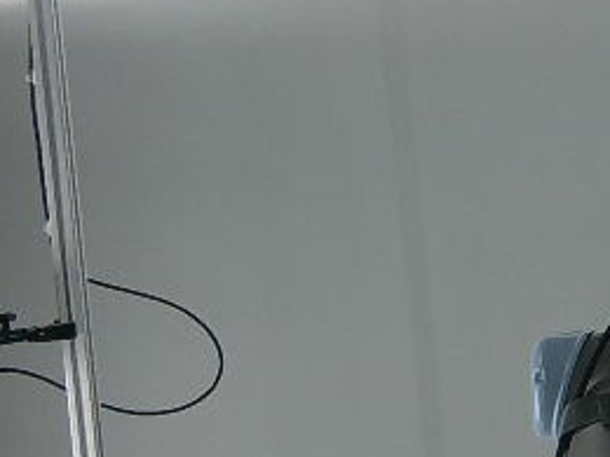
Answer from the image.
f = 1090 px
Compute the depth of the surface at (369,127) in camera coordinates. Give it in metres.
2.08

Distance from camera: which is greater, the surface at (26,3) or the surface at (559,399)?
surface at (26,3)

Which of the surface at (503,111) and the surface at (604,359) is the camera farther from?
surface at (503,111)

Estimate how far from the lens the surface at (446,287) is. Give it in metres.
2.04

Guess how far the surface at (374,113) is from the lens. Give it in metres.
2.08

